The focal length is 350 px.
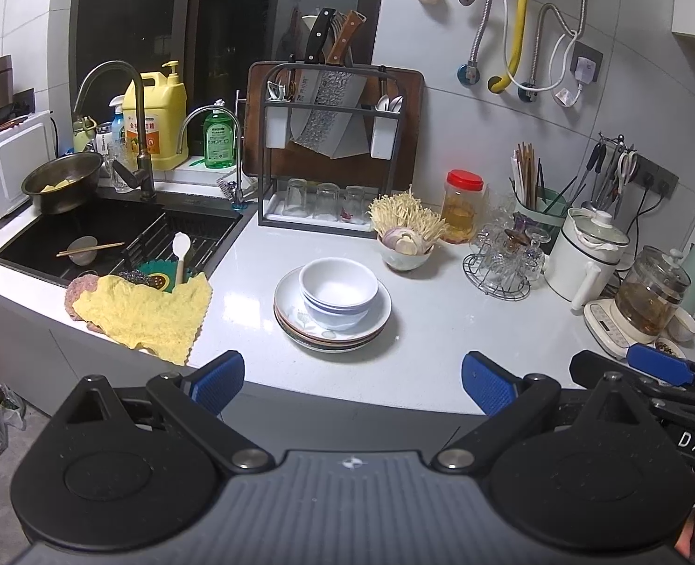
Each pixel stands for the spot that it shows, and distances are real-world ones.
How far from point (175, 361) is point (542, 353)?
2.051ft

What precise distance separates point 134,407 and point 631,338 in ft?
2.770

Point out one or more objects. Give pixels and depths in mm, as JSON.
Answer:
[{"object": "desk", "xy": [439, 354], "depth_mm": 550}, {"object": "plates", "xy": [332, 328], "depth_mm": 516}]

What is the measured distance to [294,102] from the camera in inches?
24.73

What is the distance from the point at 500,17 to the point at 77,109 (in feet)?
3.328

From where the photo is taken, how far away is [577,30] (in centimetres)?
53.6

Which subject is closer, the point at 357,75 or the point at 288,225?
the point at 357,75

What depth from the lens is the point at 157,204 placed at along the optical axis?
0.834 meters

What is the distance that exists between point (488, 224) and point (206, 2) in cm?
102.7

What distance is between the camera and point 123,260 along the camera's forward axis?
26.64 inches

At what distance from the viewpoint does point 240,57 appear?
0.839 meters

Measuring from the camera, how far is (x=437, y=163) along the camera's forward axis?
0.833m

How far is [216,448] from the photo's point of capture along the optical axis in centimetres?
6.4

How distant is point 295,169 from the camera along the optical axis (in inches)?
31.41

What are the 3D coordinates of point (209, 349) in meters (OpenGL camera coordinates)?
(-0.209, -0.101, -0.496)

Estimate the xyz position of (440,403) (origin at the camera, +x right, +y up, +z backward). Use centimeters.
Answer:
(13.4, -17.5, -47.2)

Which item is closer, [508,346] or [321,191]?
[508,346]

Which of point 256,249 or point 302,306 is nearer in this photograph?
point 302,306
